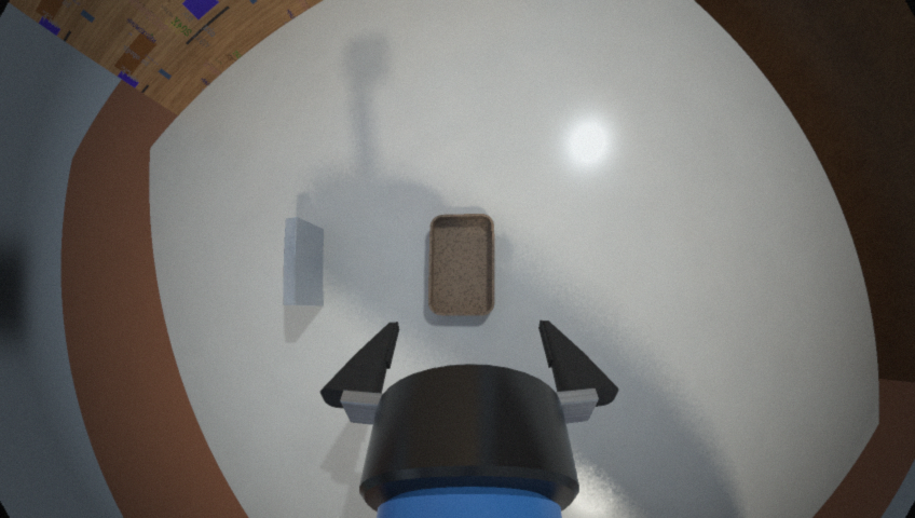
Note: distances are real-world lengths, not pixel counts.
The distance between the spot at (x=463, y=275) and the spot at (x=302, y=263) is 0.11 m.
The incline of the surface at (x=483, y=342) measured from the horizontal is 0 deg.
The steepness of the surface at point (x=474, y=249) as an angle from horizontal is 0 deg.
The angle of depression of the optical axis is 79 deg.
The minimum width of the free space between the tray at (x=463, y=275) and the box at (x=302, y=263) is 0.08 m.
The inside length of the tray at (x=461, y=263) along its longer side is 0.06 m.
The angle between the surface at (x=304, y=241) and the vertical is 0 deg.
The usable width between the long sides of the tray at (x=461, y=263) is 0.04 m.
